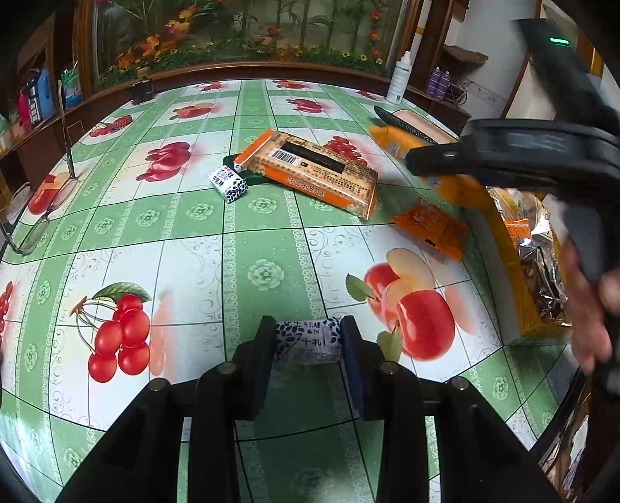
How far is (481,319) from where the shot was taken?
0.507 ft

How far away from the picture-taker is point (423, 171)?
0.137 m

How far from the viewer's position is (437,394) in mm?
63

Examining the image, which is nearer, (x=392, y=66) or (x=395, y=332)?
(x=395, y=332)

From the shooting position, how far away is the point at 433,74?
0.987m

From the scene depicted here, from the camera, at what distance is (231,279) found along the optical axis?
146 millimetres

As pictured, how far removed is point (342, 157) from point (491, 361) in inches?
8.82

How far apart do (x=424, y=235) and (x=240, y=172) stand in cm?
16.8

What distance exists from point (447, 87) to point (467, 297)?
1585 mm

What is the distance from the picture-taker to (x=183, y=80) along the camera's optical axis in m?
0.812

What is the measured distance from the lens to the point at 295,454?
90 mm

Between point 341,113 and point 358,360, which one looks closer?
point 358,360

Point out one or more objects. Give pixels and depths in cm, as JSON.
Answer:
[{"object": "white spray bottle", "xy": [399, 79], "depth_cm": 48.0}, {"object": "small orange packet", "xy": [432, 230], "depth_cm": 18.6}, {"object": "long orange-edged cracker pack", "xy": [310, 170], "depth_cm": 19.0}]

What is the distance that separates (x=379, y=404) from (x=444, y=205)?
250 millimetres

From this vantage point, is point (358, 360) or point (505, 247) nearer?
point (358, 360)

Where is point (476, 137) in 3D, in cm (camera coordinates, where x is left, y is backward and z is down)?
(-7.7, -7.7, -5.6)

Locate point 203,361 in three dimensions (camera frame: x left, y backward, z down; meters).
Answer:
(0.057, -0.113, 0.055)

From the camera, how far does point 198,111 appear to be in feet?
1.065
